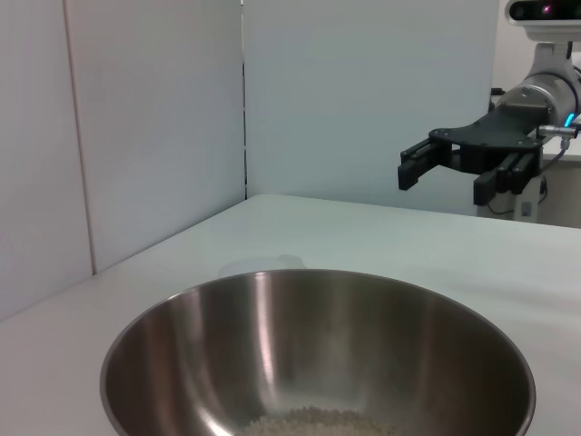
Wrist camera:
i need the depth for the bowl at column 318, row 355
Report lengths in m. 0.395
Point column 359, row 172 vs the tabletop at column 508, row 255: how much deeper into the scene is the first, in m? 0.237
Distance of point column 501, row 290 from the lens, in m? 0.587
What depth would a depth sensor at the camera report for point column 390, row 86, in m? 0.871
From the camera's point of view, how much farther is point column 223, row 229 than point column 463, row 423, in m? 0.472
please estimate depth for point column 398, row 101
Report lengths in m. 0.874
How far from the camera would you say point column 541, row 320 is, in m? 0.523
